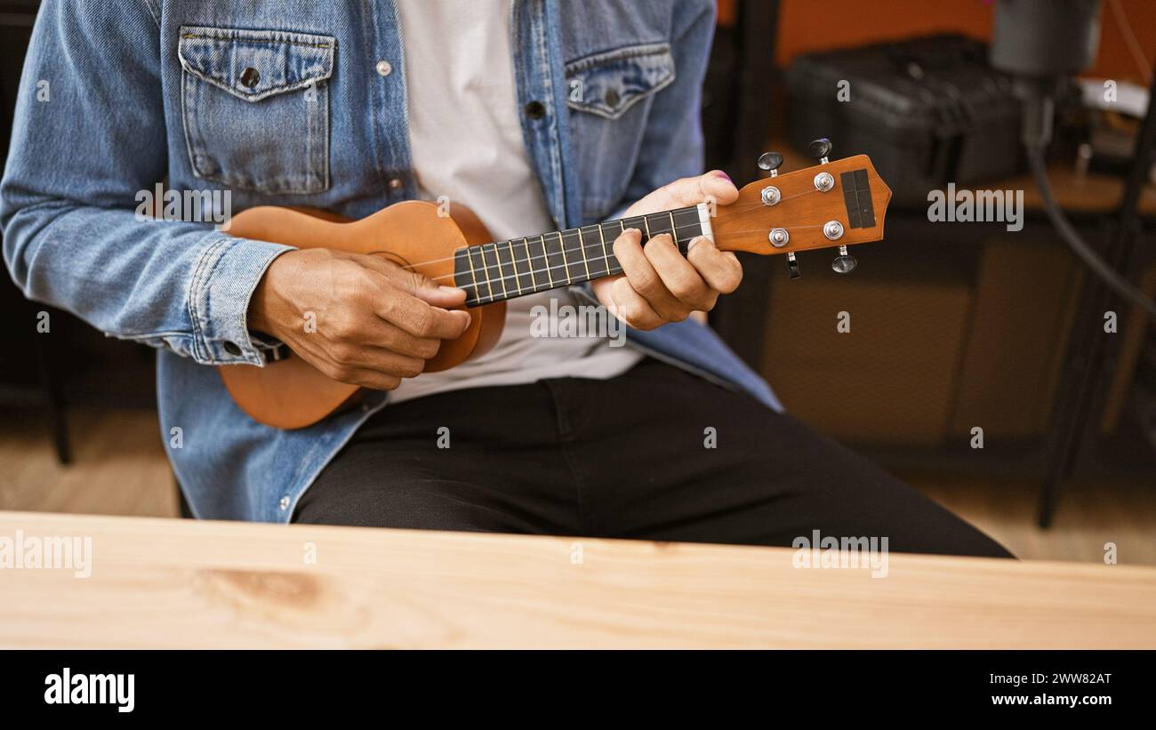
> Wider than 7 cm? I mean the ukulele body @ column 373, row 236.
Yes
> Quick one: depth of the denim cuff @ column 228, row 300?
102.8 cm
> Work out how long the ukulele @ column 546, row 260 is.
51.4 cm
